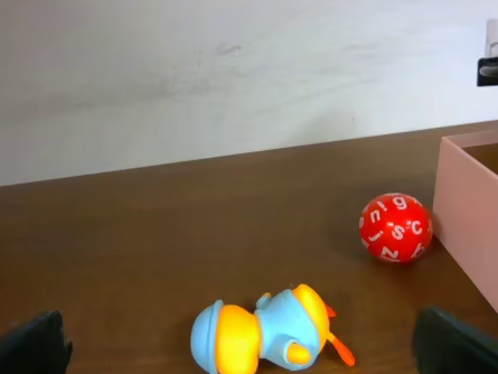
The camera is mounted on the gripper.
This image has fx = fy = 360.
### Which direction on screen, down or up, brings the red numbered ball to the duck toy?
down

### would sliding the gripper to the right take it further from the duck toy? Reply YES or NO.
NO

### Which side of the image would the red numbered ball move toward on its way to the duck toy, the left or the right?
left

